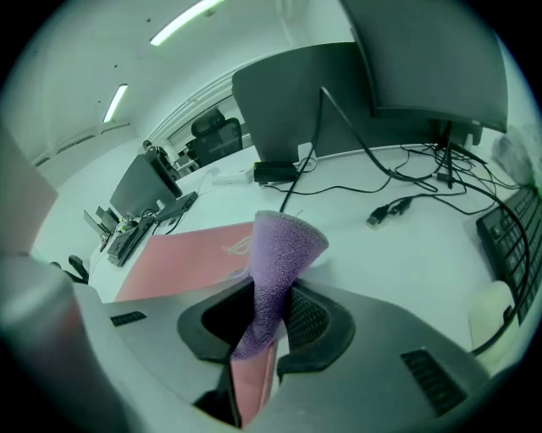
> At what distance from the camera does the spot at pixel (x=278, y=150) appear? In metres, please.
I'd say 0.285 metres.
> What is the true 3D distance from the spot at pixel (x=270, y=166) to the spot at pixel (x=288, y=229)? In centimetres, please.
Looks like 21.1 centimetres.
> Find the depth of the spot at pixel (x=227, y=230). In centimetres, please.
The spot at pixel (x=227, y=230) sits about 22.0 centimetres away.
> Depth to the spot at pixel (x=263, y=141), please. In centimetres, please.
27.5 centimetres.
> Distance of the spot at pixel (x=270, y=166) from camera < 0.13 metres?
no
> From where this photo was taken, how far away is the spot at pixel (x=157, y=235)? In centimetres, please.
The camera is 32.4 centimetres from the spot at pixel (x=157, y=235).
